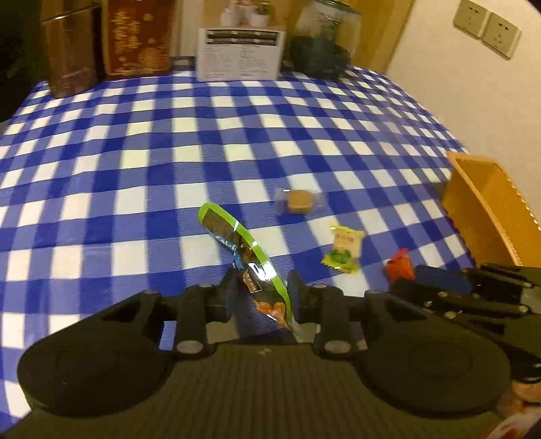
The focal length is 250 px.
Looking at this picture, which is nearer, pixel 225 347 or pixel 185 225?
pixel 225 347

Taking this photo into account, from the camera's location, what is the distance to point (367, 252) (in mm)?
207

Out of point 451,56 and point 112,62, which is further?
point 451,56

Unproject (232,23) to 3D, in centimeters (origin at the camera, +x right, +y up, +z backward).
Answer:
(-4.3, 27.0, -28.2)

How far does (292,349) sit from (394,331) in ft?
0.10

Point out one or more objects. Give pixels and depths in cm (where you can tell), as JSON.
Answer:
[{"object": "long green-edged packet", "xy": [248, 257], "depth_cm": 15.3}, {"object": "tabletop", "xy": [135, 151], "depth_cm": 23.0}, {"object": "clear-wrapped brown sweet", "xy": [298, 201]}, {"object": "red sweet", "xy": [398, 268], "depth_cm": 17.8}, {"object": "orange tray", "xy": [480, 209], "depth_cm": 19.8}, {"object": "yellow sweet", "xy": [343, 250], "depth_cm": 19.2}]

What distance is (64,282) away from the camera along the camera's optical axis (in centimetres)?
13.7

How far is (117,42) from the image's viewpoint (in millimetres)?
267

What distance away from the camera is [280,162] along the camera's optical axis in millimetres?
259

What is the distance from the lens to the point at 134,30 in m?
0.26

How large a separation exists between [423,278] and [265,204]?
0.15 meters

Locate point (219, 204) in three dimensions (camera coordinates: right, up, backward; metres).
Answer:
(-0.037, 0.007, -0.212)

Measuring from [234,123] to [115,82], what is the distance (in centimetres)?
22.8

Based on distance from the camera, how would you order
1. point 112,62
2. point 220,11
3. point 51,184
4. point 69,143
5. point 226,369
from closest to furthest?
point 226,369
point 51,184
point 69,143
point 220,11
point 112,62

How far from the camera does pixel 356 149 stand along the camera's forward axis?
30.1 centimetres

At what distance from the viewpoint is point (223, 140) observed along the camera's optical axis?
26.5cm

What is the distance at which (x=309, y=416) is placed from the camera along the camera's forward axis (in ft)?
0.12

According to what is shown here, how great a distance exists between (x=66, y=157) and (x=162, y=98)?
0.506ft
